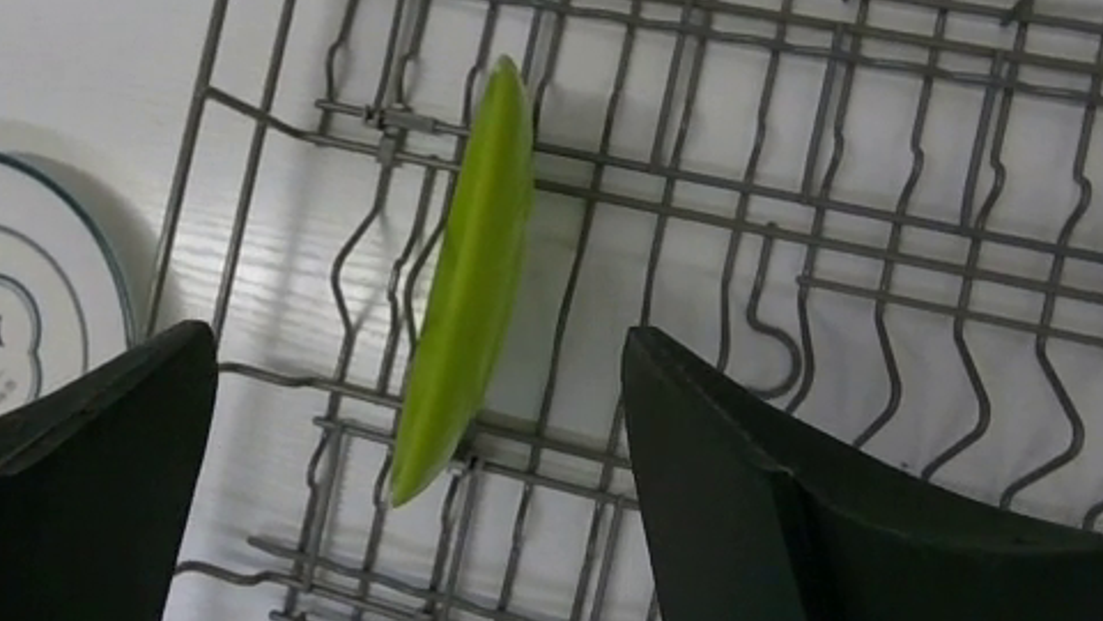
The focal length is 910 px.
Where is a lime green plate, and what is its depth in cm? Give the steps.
Position in the image: (476, 261)
Opposite edges: (422, 490), (524, 86)
Size in the image = sqrt((524 - 422)^2 + (490 - 86)^2) = 417 px
Physical size: about 12.1 cm
Depth = focal length * physical size / size in the image = 910 * 12.1 / 417 = 26.4 cm
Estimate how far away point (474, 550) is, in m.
0.368
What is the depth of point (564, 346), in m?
0.368
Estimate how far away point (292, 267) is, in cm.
38.9
